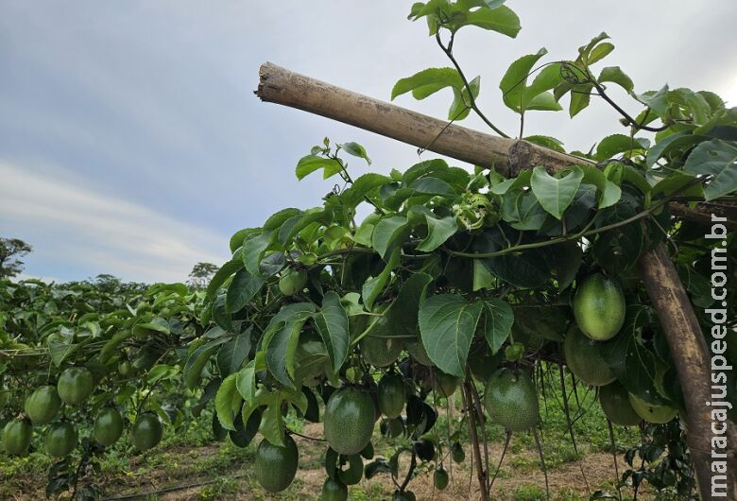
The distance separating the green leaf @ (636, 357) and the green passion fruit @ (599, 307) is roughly 9.4 cm.
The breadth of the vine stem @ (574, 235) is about 0.6 cm.
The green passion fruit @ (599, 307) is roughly 6.4 cm across.
